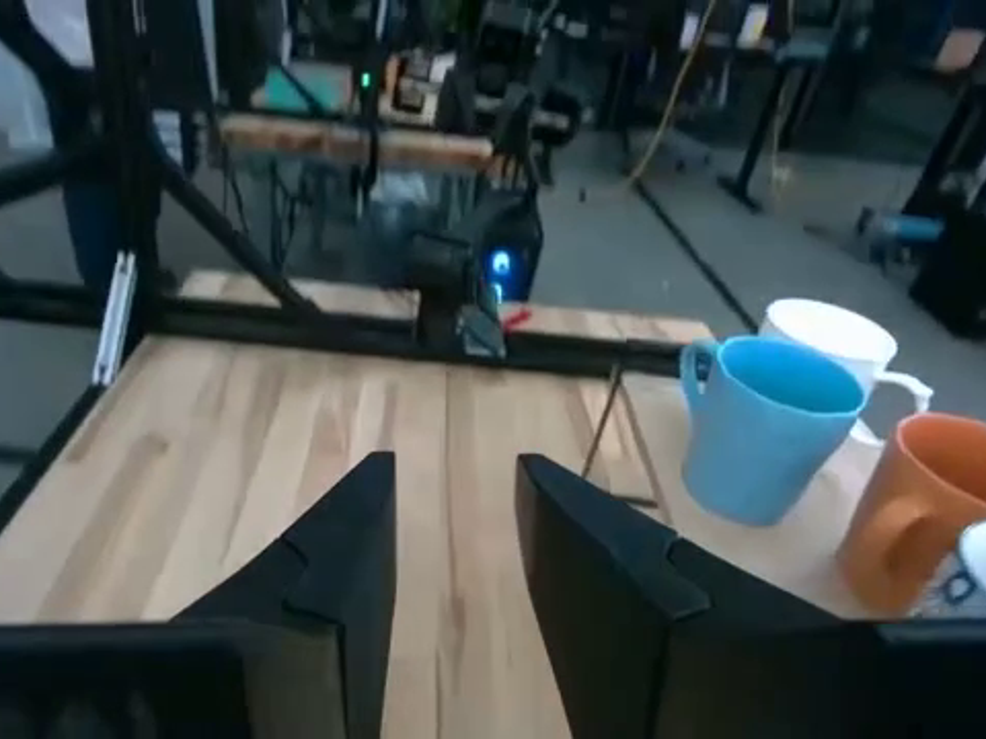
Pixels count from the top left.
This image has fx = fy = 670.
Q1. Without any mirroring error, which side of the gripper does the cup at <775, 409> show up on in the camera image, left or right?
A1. right

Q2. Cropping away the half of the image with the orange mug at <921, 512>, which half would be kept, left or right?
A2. left

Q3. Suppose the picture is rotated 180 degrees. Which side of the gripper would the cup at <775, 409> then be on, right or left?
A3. left

